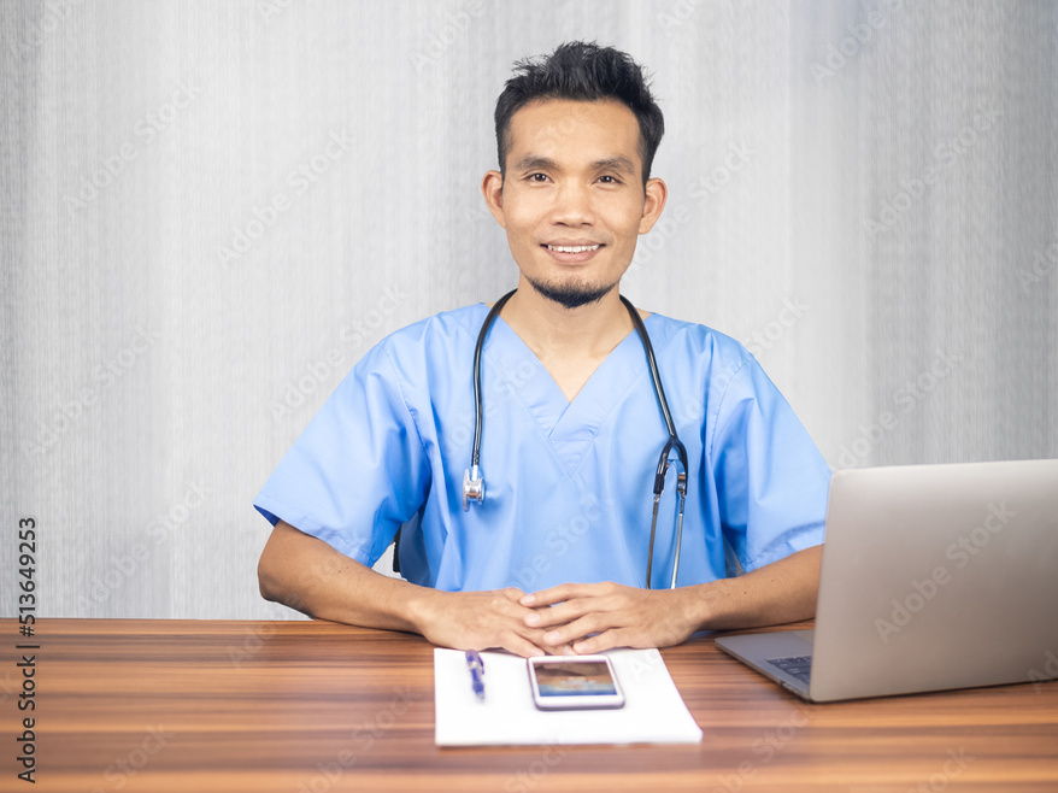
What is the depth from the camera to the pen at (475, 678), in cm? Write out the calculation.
Opposite edges: (471, 650), (482, 699)
True size across the line of sight ≈ 5.4 cm
Size in the image = √((482 − 471)² + (699 − 650)²) = 50 px
Focal length ≈ 930 px
Distance from the camera = focal length × true size ÷ size in the image = 930 × 5.4 ÷ 50 = 100.4 cm
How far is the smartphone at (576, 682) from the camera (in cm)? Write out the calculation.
Opposite edges: (530, 683), (619, 681)
True size across the line of sight ≈ 9.0 cm
Size in the image = √((619 − 530)² + (683 − 681)²) = 89 px
Distance from the camera = focal length × true size ÷ size in the image = 930 × 9.0 ÷ 89 = 94.0 cm
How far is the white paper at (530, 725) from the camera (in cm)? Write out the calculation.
Opposite edges: (434, 700), (683, 700)
True size across the line of sight ≈ 23.6 cm
Size in the image = 683 − 434 = 249 px
Distance from the camera = focal length × true size ÷ size in the image = 930 × 23.6 ÷ 249 = 88.1 cm
